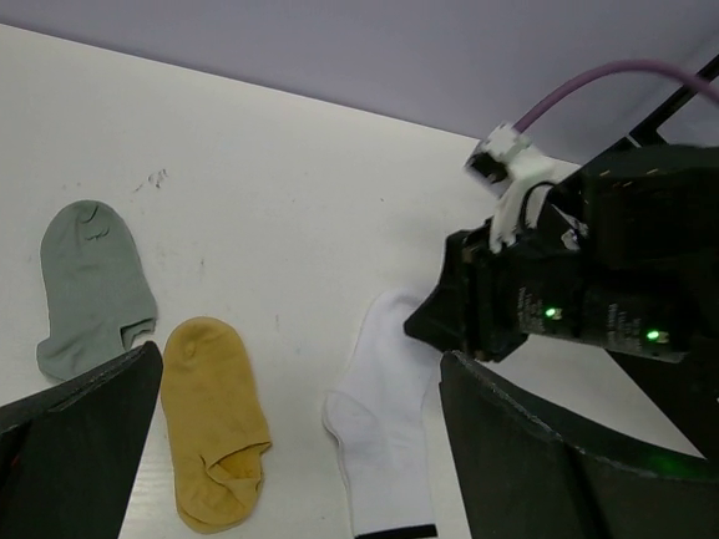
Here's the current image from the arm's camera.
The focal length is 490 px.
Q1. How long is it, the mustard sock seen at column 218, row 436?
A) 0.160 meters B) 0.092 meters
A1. A

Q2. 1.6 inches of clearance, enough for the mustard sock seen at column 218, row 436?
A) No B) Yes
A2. A

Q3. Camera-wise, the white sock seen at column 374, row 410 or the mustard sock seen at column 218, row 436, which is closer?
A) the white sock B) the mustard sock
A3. B

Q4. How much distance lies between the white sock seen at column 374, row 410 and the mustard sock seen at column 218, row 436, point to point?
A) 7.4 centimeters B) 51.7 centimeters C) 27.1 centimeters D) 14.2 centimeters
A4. D

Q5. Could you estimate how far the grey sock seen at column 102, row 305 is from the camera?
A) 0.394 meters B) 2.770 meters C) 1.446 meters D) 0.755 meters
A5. A

